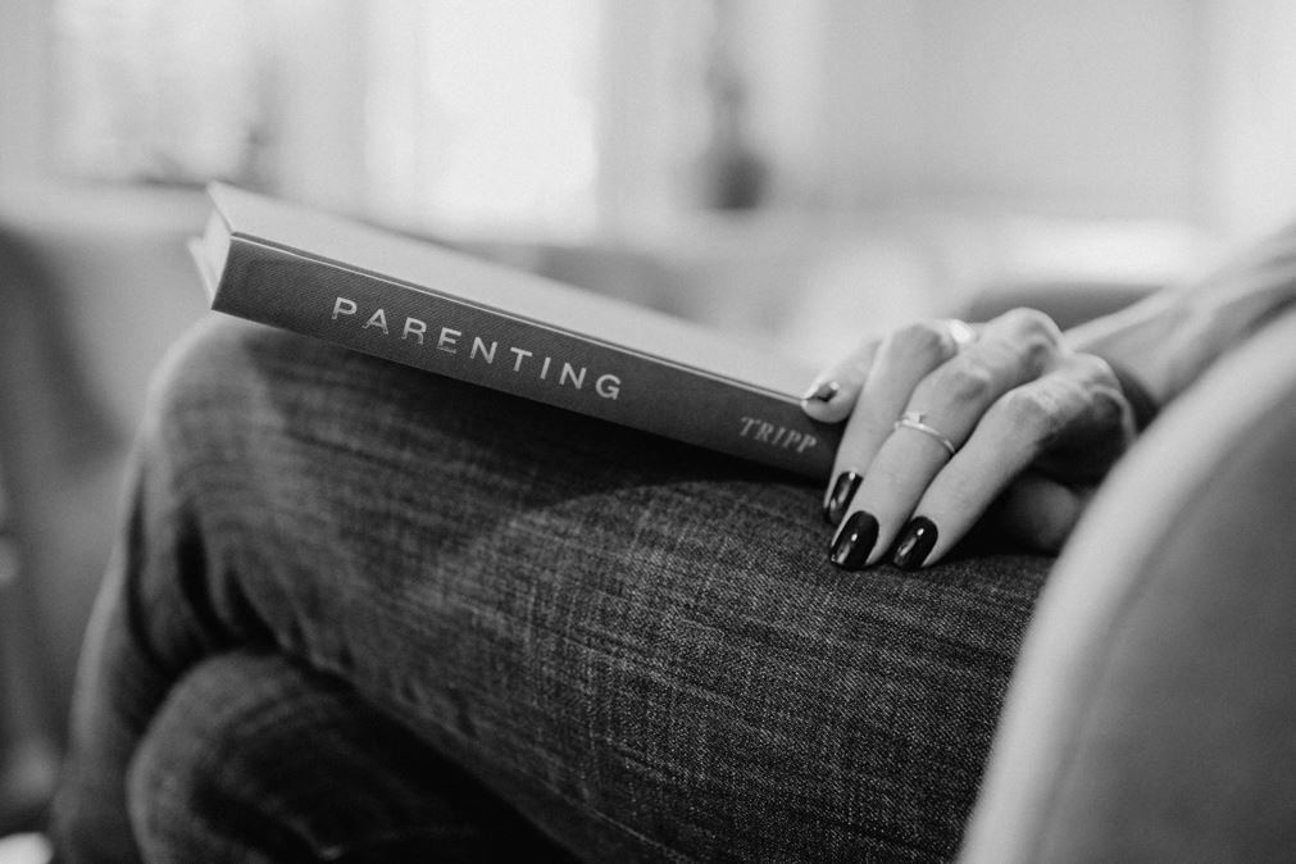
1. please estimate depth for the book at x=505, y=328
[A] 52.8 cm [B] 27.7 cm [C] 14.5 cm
[A]
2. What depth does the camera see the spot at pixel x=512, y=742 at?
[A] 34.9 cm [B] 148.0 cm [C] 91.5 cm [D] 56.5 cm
[D]
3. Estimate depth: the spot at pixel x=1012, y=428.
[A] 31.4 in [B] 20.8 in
[B]
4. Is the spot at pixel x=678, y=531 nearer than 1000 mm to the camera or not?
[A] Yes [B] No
[A]
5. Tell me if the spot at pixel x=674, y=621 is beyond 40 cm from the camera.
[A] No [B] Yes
[B]
